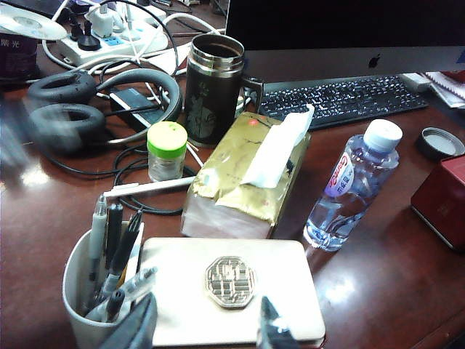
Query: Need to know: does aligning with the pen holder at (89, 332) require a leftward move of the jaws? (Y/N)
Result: Y
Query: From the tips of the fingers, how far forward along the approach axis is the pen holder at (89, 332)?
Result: 8.2 centimeters
